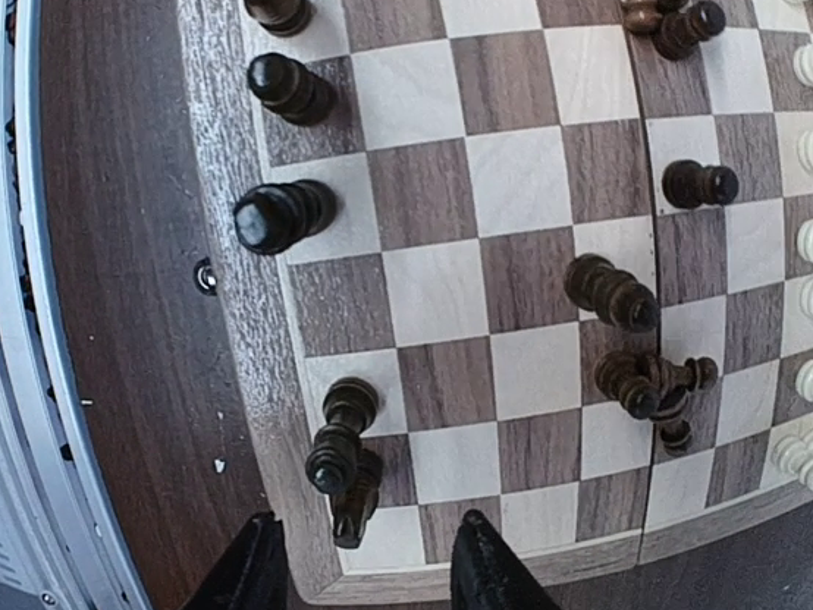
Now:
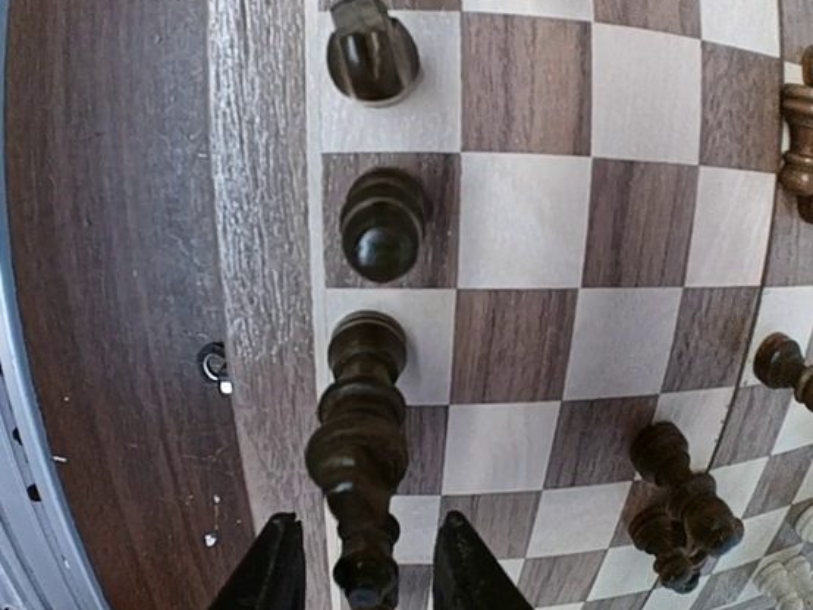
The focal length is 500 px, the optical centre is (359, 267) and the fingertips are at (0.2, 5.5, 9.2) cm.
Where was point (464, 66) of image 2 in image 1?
out of view
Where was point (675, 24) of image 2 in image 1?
out of view
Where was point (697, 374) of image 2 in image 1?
[604, 203]
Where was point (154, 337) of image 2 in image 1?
[160, 262]
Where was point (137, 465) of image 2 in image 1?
[151, 391]
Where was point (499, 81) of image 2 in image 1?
[369, 3]
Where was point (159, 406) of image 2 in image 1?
[166, 327]
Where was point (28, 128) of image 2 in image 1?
[59, 118]
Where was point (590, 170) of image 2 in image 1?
[449, 47]
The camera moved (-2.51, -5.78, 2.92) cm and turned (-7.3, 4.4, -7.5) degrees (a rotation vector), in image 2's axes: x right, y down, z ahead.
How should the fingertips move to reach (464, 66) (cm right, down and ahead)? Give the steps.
Match in image 1: out of view, so can't triangulate
Depth by eye ≈ 9.7 cm
Right of the camera ≈ 2.2 cm
Down from the camera ≈ -4.2 cm
Offset = (right, down, depth) - fingertips = (2.2, -4.2, 9.7) - (0.2, 5.5, 9.2) = (2.0, -9.7, 0.5) cm
Would the fingertips close on that exact spot? no
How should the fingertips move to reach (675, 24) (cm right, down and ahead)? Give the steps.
Match in image 1: out of view, so can't triangulate
Depth by eye ≈ 9.0 cm
Right of the camera ≈ 7.3 cm
Down from the camera ≈ -5.6 cm
Offset = (right, down, depth) - fingertips = (7.3, -5.6, 9.0) - (0.2, 5.5, 9.2) = (7.1, -11.1, -0.2) cm
Would the fingertips close on that exact spot? no
